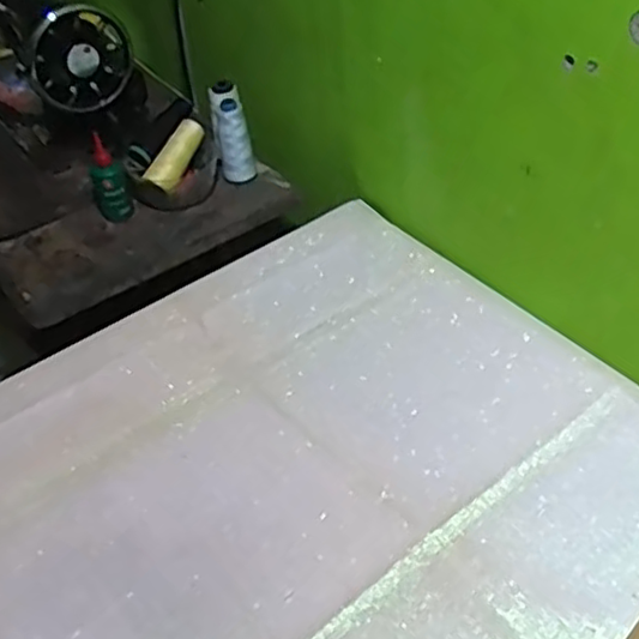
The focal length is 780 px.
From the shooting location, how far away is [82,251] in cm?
102.3

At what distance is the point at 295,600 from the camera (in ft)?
2.104

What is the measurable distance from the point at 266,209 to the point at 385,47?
0.976ft

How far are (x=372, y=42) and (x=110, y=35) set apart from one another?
40.7 cm

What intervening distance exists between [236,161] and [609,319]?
0.557 m

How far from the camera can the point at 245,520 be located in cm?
69.2

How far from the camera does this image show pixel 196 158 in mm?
1073

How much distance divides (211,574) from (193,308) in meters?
0.335

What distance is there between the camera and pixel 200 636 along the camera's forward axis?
2.047 ft

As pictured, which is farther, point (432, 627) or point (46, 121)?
point (46, 121)

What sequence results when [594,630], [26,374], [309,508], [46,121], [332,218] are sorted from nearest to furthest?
[594,630], [309,508], [26,374], [332,218], [46,121]

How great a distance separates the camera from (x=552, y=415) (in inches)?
29.54

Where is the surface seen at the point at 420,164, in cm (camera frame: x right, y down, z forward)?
(11.8, -18.2, 90.9)

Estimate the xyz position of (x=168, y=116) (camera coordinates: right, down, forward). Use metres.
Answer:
(-0.206, -0.277, 1.068)

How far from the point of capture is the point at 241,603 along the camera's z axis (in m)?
0.642

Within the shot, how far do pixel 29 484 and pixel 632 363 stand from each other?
1.955 ft

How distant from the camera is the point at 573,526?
0.661m

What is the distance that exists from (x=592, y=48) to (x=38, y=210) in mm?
808

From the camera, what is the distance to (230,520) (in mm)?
694

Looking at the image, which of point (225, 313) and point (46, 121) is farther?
point (46, 121)

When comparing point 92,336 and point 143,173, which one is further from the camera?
point 143,173

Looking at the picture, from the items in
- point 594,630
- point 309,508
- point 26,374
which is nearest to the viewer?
point 594,630

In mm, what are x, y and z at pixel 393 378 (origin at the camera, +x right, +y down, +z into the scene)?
(76, 60, 796)
